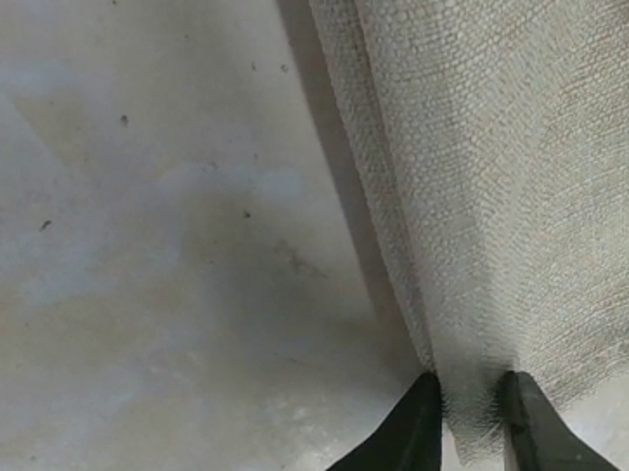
Less than 0.29 meters from the camera: is that where the point at x=193, y=399 is?

yes

How far into the scene is the point at x=97, y=258, counting from the camera (meters)? Number only.

0.118

How far is the point at x=14, y=146 from me, looking through this camera (meters)? Number only.

0.108

How far off is the point at x=14, y=146 from the point at x=395, y=458 (meters)? Number only.

0.064

Depth of the point at x=395, y=458 from the viewer (meters)? Number only.

0.097

camera to the point at x=584, y=12 distance pls
(Unit: meters) Number only.

0.121

What's the depth to the point at x=89, y=28 (meters)? Number only.

0.104

Report the depth value at the point at x=564, y=30. (Unit: meters) Number only.

0.121

